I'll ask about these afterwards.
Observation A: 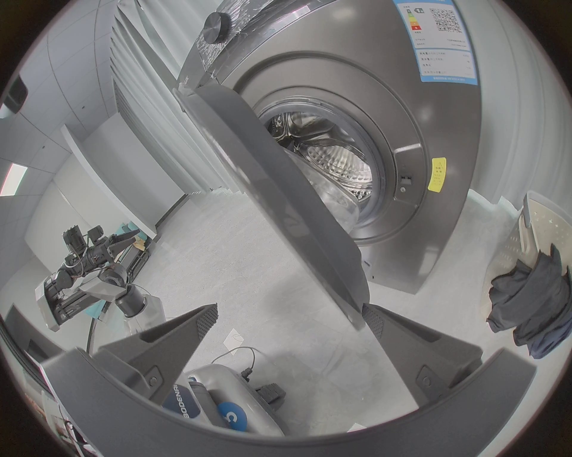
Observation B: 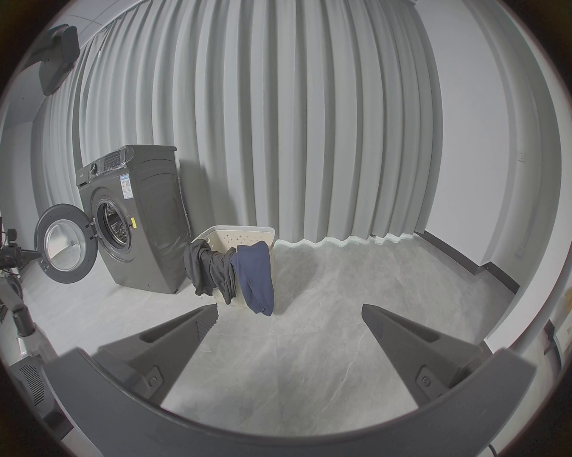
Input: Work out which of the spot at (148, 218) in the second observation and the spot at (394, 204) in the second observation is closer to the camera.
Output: the spot at (148, 218) in the second observation
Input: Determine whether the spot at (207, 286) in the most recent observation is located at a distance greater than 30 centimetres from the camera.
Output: yes
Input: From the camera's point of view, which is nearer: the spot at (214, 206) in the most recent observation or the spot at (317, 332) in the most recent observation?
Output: the spot at (317, 332) in the most recent observation
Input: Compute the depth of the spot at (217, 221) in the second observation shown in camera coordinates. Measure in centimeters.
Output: about 114.8 centimetres
